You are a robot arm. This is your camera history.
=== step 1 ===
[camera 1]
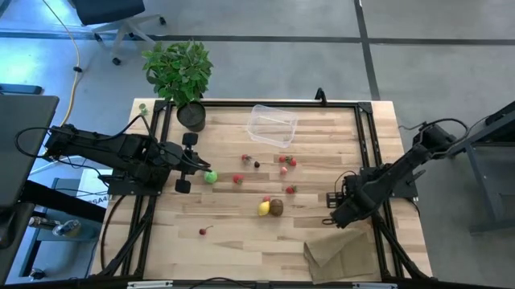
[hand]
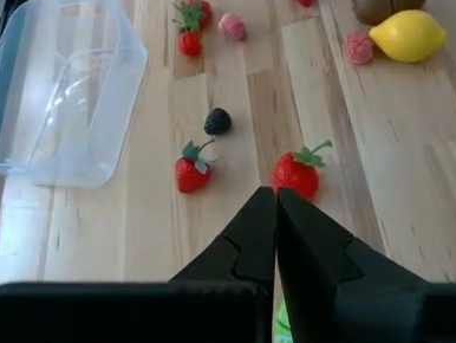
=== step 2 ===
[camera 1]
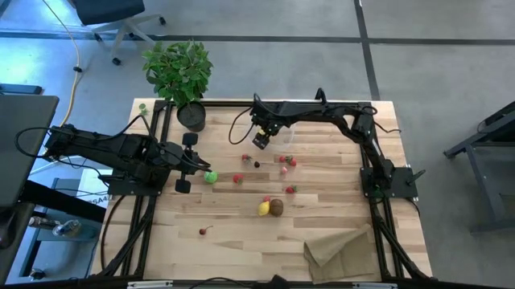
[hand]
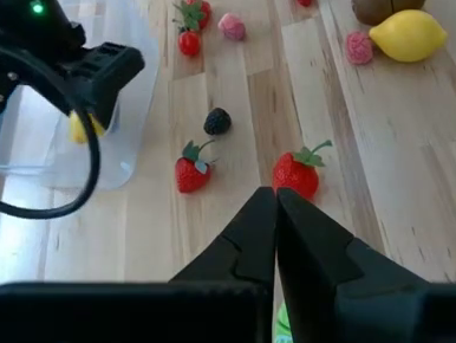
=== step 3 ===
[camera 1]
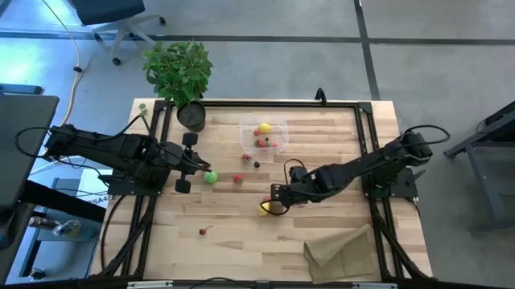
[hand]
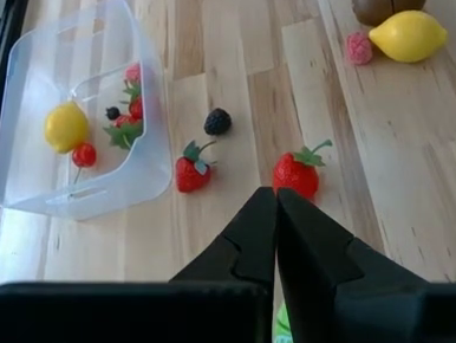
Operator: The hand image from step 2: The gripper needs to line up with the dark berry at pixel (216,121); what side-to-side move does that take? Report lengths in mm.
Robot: Left: 38mm
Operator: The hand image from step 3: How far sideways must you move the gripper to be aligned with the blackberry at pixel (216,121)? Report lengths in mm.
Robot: Left: 38mm
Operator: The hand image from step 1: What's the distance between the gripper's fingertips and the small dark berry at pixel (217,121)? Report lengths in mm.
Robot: 246mm
